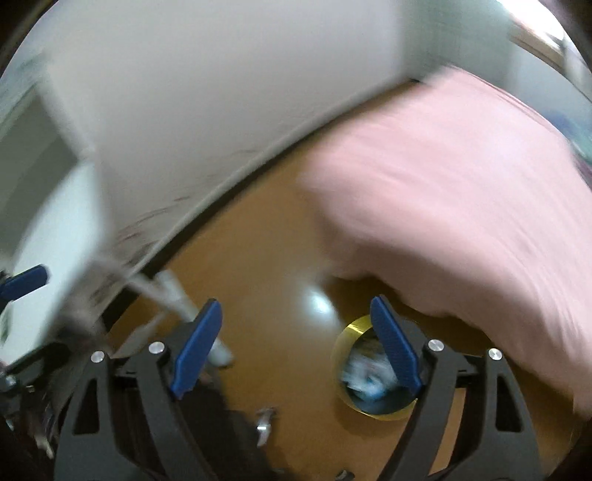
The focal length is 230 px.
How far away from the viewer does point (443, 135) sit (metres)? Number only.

0.536

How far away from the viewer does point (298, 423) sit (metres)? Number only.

0.544

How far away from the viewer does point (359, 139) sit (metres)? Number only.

0.536

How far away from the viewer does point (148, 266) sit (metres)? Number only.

0.856

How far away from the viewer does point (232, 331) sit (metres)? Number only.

0.740

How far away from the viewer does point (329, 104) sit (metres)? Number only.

1.184

